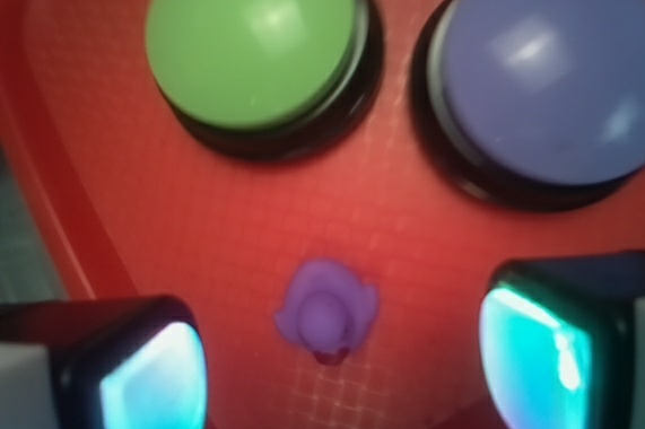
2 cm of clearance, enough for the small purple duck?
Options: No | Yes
No
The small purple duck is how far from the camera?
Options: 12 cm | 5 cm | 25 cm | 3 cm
12 cm
